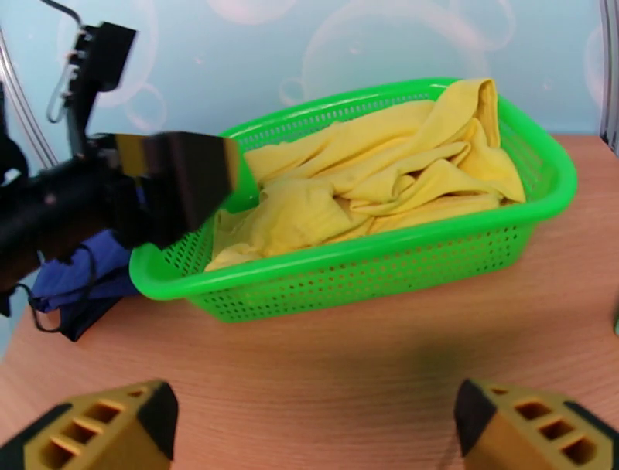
Expressed in the hand's own frame, the displacement to the yellow cloth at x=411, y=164 is 7.6 centimeters right, 2.4 centimeters up and 20.1 centimeters forward.
